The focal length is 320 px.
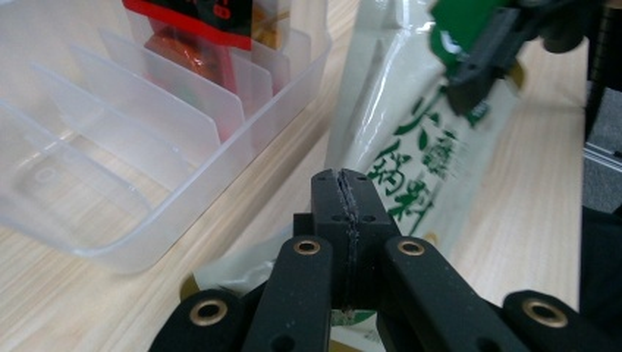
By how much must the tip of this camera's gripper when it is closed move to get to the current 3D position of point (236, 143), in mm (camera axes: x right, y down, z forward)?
(-54, -27, 78)

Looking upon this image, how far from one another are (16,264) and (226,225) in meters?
0.119

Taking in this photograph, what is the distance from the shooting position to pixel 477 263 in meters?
0.204

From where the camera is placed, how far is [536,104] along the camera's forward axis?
300mm

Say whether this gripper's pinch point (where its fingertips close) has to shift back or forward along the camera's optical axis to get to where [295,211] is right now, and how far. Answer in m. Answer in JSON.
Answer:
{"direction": "forward", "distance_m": 0.103}

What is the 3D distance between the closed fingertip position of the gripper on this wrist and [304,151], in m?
0.137

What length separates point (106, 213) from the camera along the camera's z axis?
0.670 ft

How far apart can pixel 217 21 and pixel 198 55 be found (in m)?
0.030

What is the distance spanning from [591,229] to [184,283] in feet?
1.201

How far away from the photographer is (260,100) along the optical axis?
21.5 centimetres

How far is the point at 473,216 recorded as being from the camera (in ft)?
0.732

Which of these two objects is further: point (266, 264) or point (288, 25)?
point (288, 25)

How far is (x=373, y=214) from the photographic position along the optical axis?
0.084 metres

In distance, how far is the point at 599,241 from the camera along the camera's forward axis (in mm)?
298

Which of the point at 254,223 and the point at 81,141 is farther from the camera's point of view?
the point at 81,141

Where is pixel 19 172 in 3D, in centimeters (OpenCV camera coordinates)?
(-20.0, -0.3, 21.7)

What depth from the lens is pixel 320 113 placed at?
273 millimetres

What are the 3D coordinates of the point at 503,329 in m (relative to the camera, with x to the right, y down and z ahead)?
(0.030, 0.024, 0.049)

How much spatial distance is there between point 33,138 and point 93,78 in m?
0.057

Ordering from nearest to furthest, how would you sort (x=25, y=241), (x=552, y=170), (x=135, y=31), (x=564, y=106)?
(x=25, y=241) < (x=135, y=31) < (x=552, y=170) < (x=564, y=106)

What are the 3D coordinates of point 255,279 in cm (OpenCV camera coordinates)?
(-3.2, 6.0, 18.6)

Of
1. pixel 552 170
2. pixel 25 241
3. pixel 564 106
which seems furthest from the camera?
pixel 564 106

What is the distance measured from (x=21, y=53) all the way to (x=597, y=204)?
129.6cm

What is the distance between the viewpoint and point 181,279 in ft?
0.608

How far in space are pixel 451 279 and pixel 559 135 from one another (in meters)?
0.293

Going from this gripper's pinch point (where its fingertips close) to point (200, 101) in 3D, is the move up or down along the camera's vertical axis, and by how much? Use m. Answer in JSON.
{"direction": "up", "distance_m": 0.056}

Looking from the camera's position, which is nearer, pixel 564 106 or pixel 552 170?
pixel 552 170
